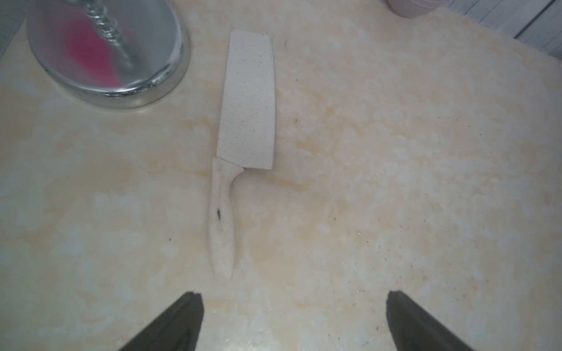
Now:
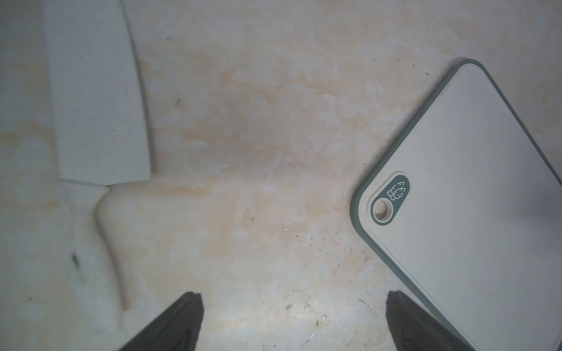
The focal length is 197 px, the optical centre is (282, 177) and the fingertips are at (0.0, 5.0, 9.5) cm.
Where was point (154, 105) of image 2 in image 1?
[280, 120]
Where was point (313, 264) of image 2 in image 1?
[378, 270]
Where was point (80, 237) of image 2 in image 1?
[223, 198]
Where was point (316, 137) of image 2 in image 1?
[390, 165]
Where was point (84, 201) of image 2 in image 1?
[229, 174]
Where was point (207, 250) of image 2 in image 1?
[298, 235]
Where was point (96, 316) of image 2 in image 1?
[221, 261]
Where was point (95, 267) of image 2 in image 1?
[228, 223]
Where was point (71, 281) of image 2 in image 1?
[212, 229]
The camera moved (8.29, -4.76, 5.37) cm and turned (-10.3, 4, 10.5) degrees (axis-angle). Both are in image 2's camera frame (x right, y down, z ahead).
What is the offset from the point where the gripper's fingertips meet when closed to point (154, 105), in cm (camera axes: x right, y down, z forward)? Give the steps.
Same point in image 1: (280, 120)
Lens distortion: small
Corrected for the turn = (280, 120) rotated by (10.3, -4, -10.5) degrees = (251, 82)
Shift in x = 251 − 154 = 97 px
Pixels from centre = 251 − 282 = -31 px
Depth = (focal length × move right − pixels from centre × move ahead) / shift = (197 × 8.29 − (-31) × 5.37) / 97 = (1633.13 − (-166.47)) / 97 = 1799.6 / 97 = 18.6 cm
Right of the camera ≈ -12.1 cm
Down from the camera ≈ -6.5 cm
From the fingertips = (right, down, depth) − fingertips = (-12.1, -6.5, 18.6) − (0.0, 5.0, 9.5) = (-12.1, -11.5, 9.1) cm
Between the fingers? no
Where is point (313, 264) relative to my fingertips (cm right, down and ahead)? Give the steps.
Same point in image 1: (378, 270)
Lens distortion: small
Corrected for the turn = (378, 270) rotated by (10.3, -4, -10.5) degrees = (368, 212)
Shift in x = 368 − 313 = 55 px
Pixels from centre = 368 − 282 = 86 px
Depth = (focal length × move right − pixels from centre × move ahead) / shift = (197 × 8.29 − 86 × 5.37) / 55 = (1633.13 − 461.82) / 55 = 1171.31 / 55 = 21.3 cm
Right of the camera ≈ 3.3 cm
Down from the camera ≈ 8.8 cm
From the fingertips = (right, down, depth) − fingertips = (3.3, 8.8, 21.3) − (0.0, 5.0, 9.5) = (3.3, 3.8, 11.8) cm
Between the fingers? no
